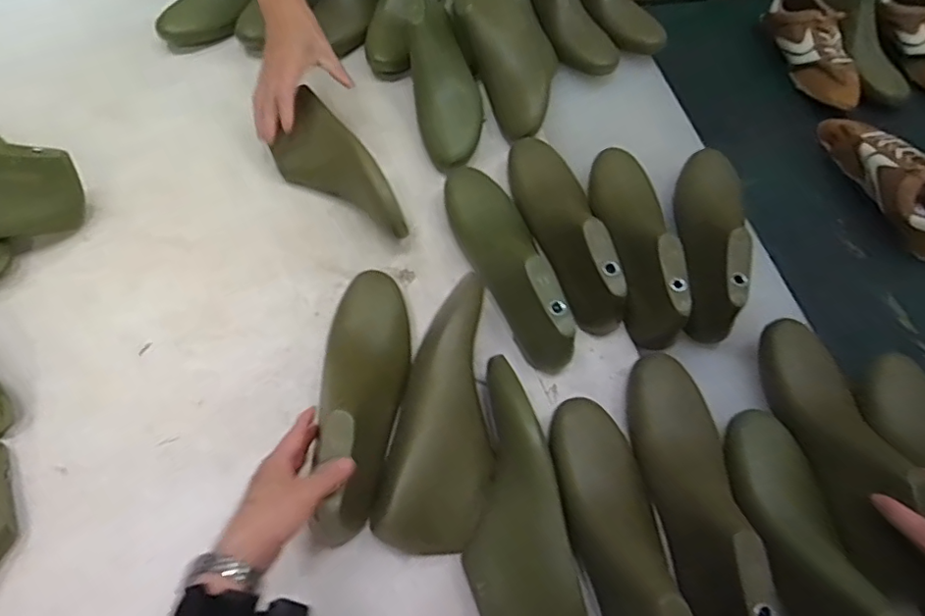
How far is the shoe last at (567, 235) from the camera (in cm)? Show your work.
Opposite edges: (521, 138), (618, 327)
Real span ≈ 25.3 cm
Span in pixels = √((618 − 521)² + (327 − 138)²) = 212 px
Focal length ≈ 550 px
Depth = focal length × real span ÷ span in pixels = 550 × 25.3 ÷ 212 = 65.6 cm
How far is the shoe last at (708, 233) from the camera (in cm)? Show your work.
Opposite edges: (704, 148), (723, 339)
Real span ≈ 23.1 cm
Span in pixels = √((723 − 704)² + (339 − 148)²) = 192 px
Depth = focal length × real span ÷ span in pixels = 550 × 23.1 ÷ 192 = 66.2 cm
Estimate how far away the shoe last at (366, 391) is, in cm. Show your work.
Opposite edges: (380, 270), (340, 545)
Real span ≈ 27.7 cm
Span in pixels = √((380 − 340)² + (545 − 270)²) = 278 px
Depth = focal length × real span ÷ span in pixels = 550 × 27.7 ÷ 278 = 54.8 cm
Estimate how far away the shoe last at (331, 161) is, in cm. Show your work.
Opposite edges: (294, 114), (408, 233)
Real span ≈ 20.6 cm
Span in pixels = √((408 − 294)² + (233 − 114)²) = 165 px
Depth = focal length × real span ÷ span in pixels = 550 × 20.6 ÷ 165 = 68.7 cm
